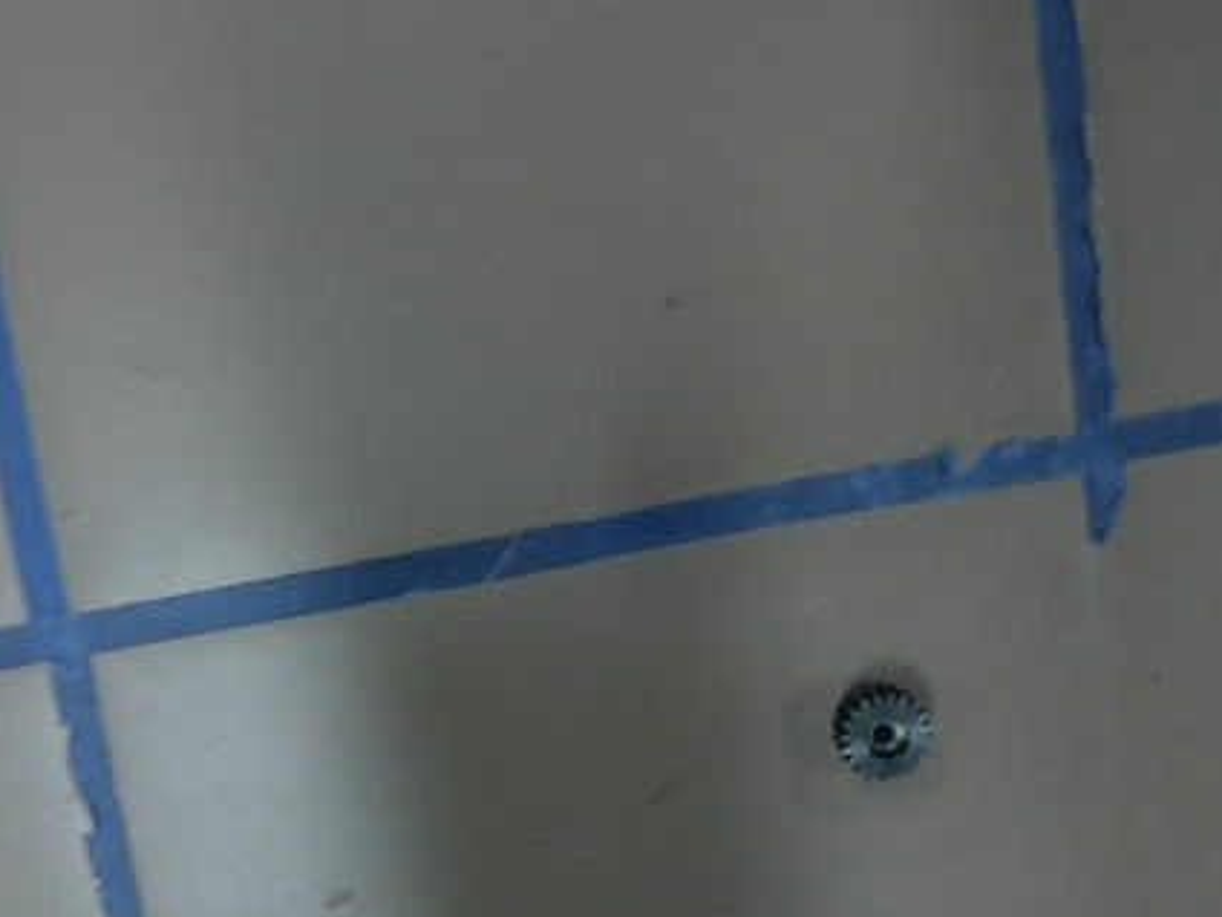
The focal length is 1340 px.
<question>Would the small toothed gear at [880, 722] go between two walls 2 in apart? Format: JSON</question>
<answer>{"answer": true}</answer>
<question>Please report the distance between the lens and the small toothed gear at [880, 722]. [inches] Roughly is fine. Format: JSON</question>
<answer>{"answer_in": 12}</answer>
